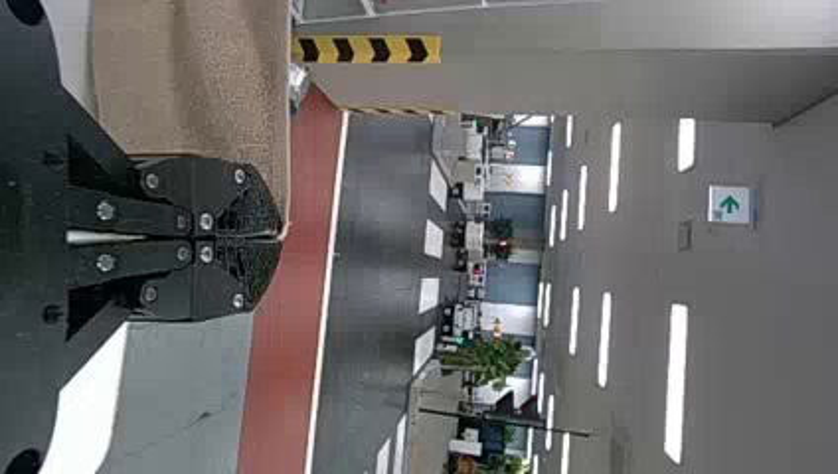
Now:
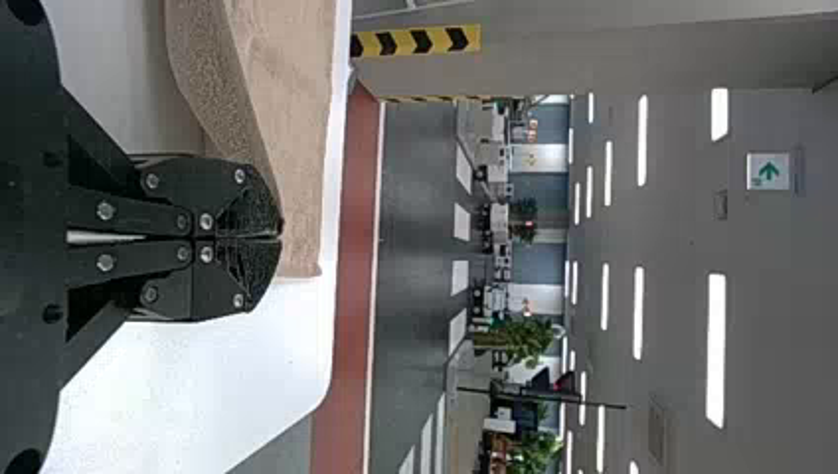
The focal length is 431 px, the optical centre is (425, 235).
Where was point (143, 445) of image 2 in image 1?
out of view
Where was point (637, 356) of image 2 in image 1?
[602, 383]
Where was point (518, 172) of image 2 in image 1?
[495, 192]
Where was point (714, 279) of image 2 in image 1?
[676, 309]
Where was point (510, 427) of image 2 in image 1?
[476, 449]
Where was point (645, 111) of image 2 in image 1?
[618, 136]
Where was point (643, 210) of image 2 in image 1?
[613, 236]
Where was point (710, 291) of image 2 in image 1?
[672, 321]
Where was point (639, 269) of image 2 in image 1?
[607, 295]
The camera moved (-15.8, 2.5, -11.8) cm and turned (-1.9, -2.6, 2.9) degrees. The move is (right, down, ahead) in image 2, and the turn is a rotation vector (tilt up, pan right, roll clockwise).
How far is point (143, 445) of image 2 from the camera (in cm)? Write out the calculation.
Match in image 1: out of view, so can't triangulate
Estimated depth: about 27.9 cm
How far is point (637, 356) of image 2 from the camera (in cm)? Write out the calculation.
Match in image 1: (602, 383)
Lens distortion: small
Without the rotation = (602, 383) rotated by (1.9, 2.6, -2.9) degrees = (630, 360)
Shift in x = 630 - 637 = -7 px, too small to triangulate
Estimated depth: about 596.8 cm
